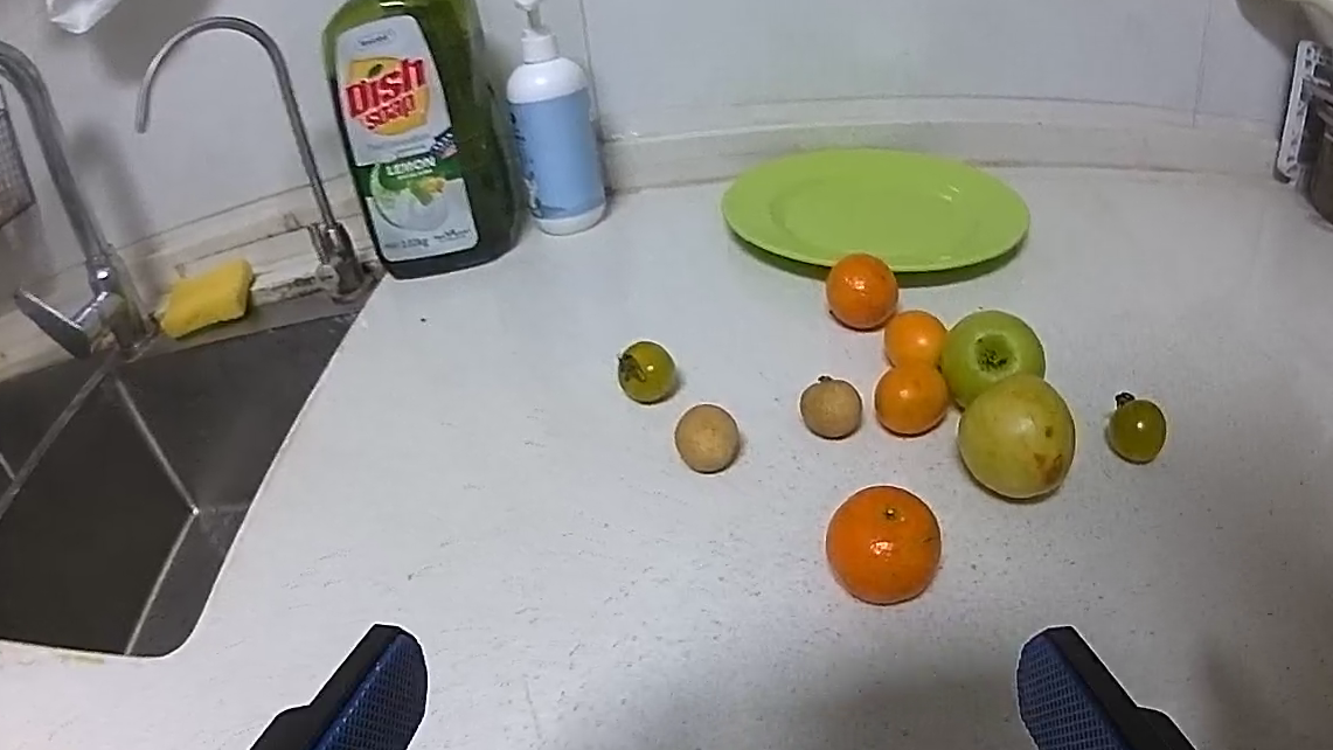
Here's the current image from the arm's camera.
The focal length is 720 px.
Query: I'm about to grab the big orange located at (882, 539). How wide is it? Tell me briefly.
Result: Probably around 4.1 cm.
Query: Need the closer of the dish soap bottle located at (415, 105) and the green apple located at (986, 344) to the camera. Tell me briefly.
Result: The closer one is the green apple.
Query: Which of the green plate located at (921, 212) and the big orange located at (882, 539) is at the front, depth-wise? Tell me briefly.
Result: the big orange
